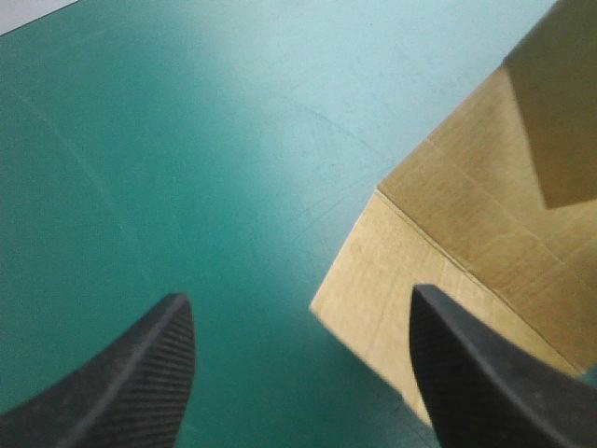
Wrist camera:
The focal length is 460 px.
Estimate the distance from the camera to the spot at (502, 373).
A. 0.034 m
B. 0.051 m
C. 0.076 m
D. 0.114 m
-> C
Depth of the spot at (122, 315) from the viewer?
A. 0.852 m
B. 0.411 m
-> B
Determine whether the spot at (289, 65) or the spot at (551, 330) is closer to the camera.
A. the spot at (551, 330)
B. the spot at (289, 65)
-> A
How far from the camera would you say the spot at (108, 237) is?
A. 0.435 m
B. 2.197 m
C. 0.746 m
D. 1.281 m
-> A
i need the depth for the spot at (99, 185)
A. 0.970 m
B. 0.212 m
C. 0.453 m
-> C
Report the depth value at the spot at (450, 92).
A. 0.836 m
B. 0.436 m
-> B
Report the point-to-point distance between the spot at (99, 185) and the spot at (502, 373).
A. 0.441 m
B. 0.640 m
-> A
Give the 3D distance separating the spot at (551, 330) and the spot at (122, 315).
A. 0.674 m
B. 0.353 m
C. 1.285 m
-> B
